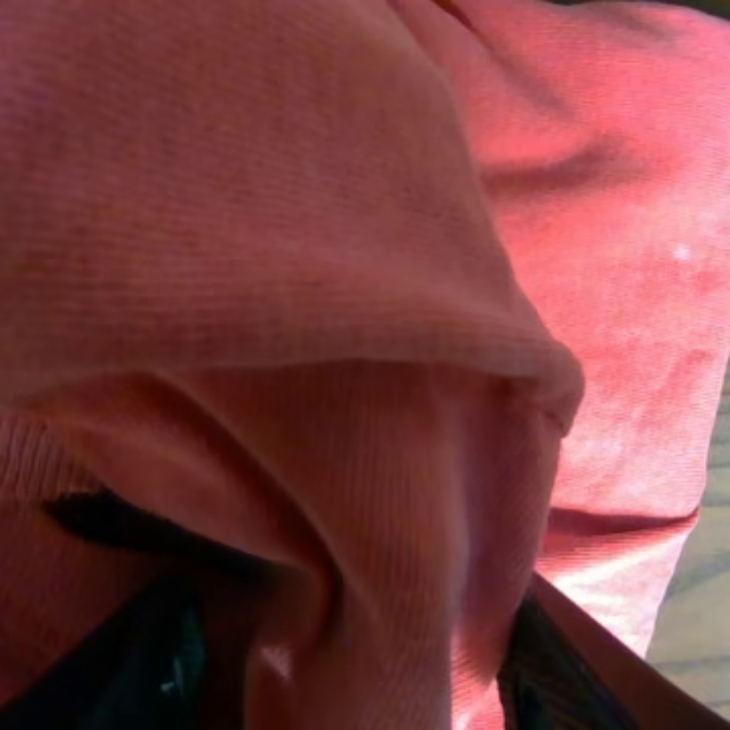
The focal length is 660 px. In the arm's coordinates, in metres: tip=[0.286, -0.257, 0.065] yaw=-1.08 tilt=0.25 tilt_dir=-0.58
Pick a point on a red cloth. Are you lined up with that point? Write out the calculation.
Red cloth: at (169, 252)
Going straight down, the gripper lands at: (340, 599)
Gap right in the image ≈ -0.019 m
Gap up in the image ≈ 0.051 m
Image right, in the arm's axes = (cos(yaw), sin(yaw)) = (cos(-1.08), sin(-1.08)) = (0.471, -0.882)
Image up, in the arm's axes = (-sin(yaw), cos(yaw)) = (0.882, 0.471)
Move = gap right × image right + gap up × image up = -0.019 × (0.471, -0.882) + 0.051 × (0.882, 0.471) = (0.036, 0.041) m
Target = tip + move = (0.286, -0.257) + (0.036, 0.041) = (0.322, -0.216) m
Length of the move = √(0.036² + 0.041²) = 0.055 m
Lined up (within 0.02 m)? 0.055 ≥ 0.02, so no
